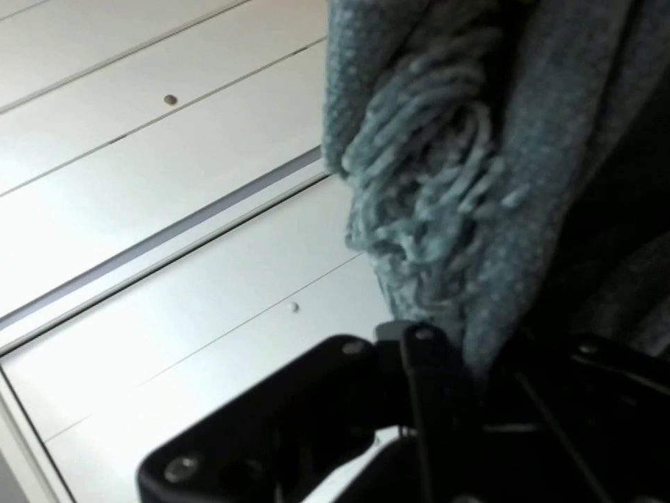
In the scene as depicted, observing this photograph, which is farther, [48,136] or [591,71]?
[48,136]

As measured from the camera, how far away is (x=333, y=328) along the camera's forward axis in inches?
90.05

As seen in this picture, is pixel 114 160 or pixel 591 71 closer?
pixel 591 71

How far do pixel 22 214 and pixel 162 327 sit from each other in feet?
2.475

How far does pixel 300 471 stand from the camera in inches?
4.04

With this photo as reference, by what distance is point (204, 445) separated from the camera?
0.292 feet

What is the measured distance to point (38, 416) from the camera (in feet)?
6.858

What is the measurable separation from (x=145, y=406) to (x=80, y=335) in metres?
0.404

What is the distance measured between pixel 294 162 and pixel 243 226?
0.380 meters

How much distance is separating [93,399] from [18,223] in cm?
80.3

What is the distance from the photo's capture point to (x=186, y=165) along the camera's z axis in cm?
229.6

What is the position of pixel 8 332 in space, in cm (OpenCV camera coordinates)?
(-131.7, 32.5, 208.0)

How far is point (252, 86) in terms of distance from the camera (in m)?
2.416

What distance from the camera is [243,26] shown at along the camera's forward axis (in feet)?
8.130

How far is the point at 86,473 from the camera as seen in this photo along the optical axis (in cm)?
207.8

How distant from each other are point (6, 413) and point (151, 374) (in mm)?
559

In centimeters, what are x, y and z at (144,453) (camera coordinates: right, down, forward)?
(-78.5, 82.9, 211.4)

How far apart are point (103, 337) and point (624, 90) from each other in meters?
2.339

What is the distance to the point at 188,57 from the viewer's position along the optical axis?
7.879 feet

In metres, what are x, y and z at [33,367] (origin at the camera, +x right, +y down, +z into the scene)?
(-1.237, 0.477, 2.115)
